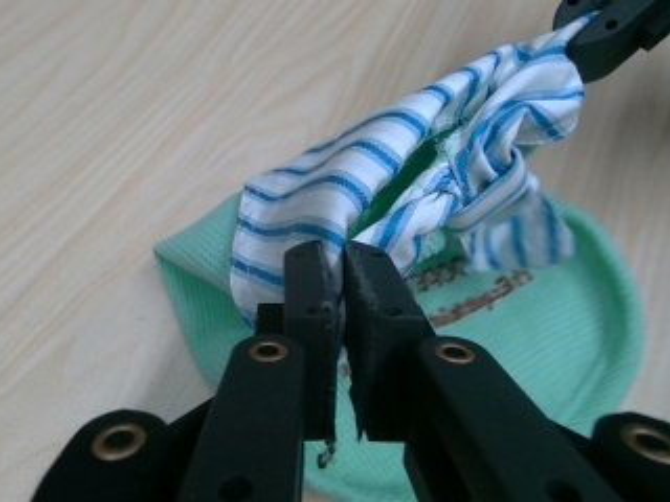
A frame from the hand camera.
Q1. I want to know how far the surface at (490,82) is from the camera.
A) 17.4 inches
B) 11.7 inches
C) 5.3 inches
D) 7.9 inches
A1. C) 5.3 inches

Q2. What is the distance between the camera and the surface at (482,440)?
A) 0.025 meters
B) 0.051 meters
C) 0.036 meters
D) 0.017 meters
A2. B) 0.051 meters

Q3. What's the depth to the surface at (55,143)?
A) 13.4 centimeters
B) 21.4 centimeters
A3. B) 21.4 centimeters

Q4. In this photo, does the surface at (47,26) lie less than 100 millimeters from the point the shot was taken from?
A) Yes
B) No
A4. B) No

